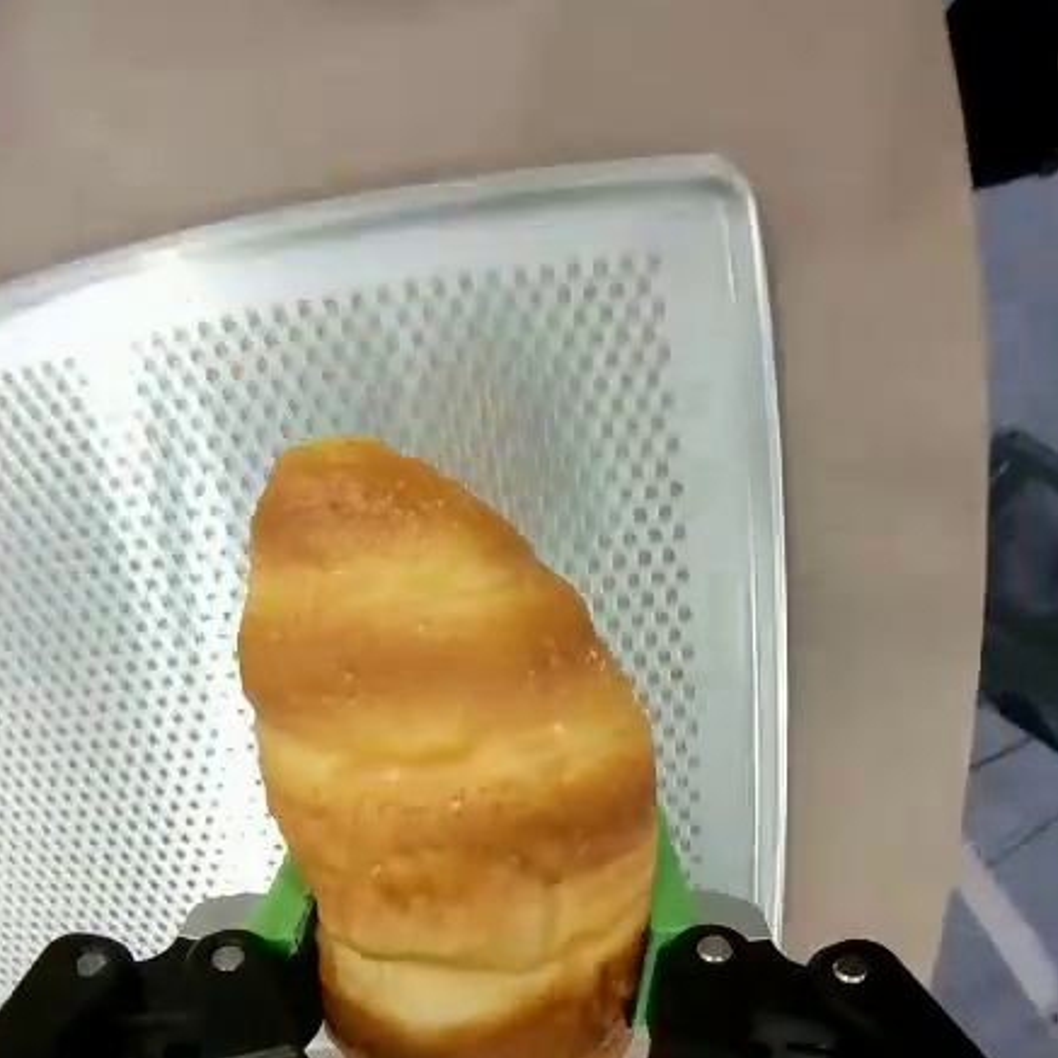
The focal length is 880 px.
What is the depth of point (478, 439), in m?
0.266
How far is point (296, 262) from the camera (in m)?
0.248
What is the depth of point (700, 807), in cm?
30.7
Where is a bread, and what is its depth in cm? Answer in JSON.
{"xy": [458, 756], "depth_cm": 10.0}
